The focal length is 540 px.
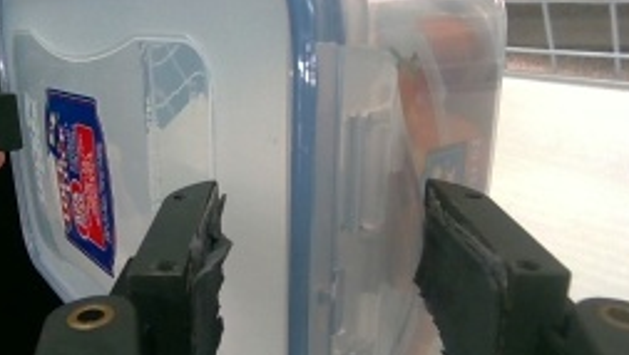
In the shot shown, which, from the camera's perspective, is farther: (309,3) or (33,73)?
(33,73)

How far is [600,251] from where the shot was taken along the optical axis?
0.388 meters

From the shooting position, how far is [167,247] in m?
0.075

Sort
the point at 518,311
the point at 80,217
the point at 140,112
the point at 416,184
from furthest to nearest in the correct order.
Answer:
1. the point at 80,217
2. the point at 140,112
3. the point at 416,184
4. the point at 518,311

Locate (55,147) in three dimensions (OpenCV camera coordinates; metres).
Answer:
(-0.105, -0.012, 0.212)

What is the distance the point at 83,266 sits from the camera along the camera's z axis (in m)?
0.220

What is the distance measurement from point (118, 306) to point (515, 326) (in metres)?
0.051

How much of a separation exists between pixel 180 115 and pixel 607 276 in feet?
1.129

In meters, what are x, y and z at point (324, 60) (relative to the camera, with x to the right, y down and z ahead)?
(0.001, -0.017, 0.080)

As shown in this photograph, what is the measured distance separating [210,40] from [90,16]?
0.085 meters

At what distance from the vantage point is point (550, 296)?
0.237 feet

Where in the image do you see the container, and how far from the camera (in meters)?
(222,83), 0.102 meters

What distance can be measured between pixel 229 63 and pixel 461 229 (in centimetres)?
5.0

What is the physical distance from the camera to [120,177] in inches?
6.82

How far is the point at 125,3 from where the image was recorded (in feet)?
0.473

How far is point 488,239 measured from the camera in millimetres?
80

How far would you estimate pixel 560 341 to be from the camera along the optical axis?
70mm

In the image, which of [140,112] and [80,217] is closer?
[140,112]
